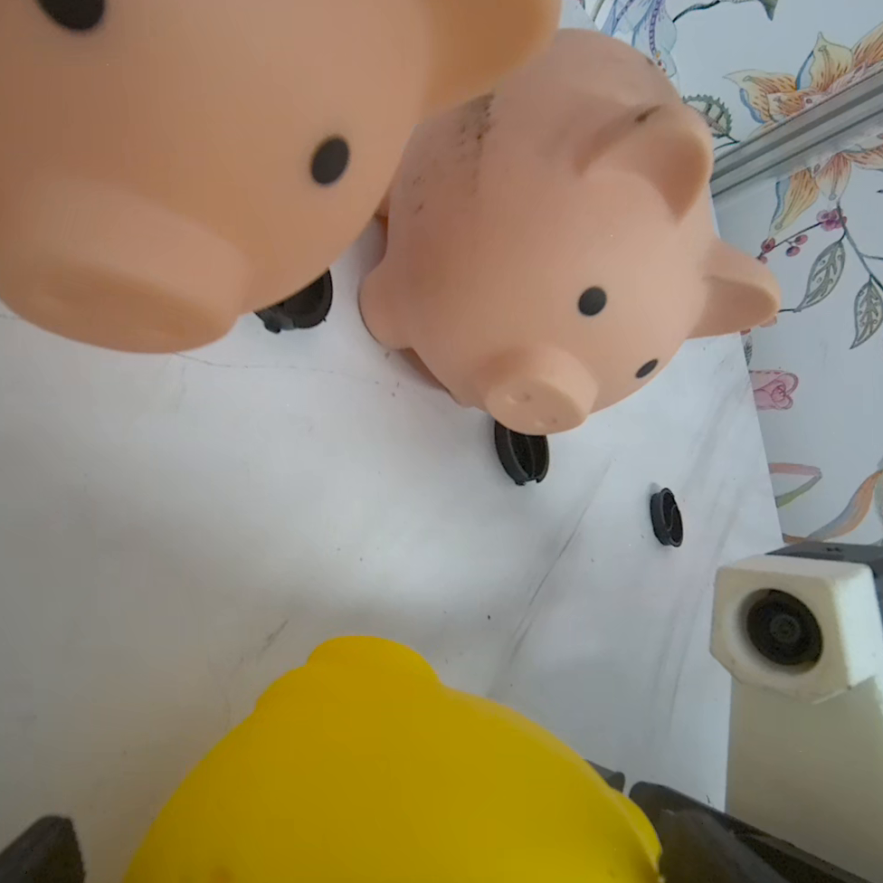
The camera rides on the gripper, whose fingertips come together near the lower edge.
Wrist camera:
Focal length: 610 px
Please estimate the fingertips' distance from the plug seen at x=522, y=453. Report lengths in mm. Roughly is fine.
197 millimeters.
